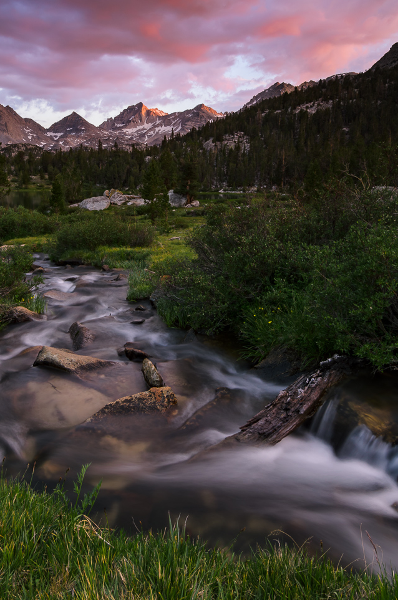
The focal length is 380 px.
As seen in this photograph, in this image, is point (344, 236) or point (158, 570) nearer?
point (158, 570)

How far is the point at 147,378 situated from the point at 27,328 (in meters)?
4.79

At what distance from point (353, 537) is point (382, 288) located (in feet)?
11.9

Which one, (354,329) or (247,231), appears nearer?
(354,329)

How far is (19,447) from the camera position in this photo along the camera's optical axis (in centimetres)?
630

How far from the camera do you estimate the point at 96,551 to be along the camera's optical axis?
2933mm

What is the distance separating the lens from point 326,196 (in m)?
11.5

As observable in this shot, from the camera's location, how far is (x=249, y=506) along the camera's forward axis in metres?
4.95

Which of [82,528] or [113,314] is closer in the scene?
[82,528]

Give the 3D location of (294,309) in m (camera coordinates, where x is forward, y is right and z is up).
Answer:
(8.55, 2.01, -0.13)

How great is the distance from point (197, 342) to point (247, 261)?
100 inches

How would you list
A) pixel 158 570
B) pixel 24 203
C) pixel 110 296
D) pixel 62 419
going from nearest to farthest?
pixel 158 570, pixel 62 419, pixel 110 296, pixel 24 203

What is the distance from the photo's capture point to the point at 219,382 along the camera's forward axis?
8.68 meters

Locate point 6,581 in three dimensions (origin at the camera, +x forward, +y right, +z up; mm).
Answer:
(2482, -1169, -1664)

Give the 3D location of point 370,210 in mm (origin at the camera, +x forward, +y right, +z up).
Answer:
(10247, 4480, 2419)

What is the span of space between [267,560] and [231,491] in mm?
2341

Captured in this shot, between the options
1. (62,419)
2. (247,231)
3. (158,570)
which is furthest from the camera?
(247,231)

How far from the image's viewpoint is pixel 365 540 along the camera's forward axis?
179 inches

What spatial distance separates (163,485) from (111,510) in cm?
88

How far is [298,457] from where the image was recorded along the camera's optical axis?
6137mm

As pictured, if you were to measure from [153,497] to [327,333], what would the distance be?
162 inches

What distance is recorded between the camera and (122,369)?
28.7 ft

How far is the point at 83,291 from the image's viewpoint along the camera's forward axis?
1585 centimetres
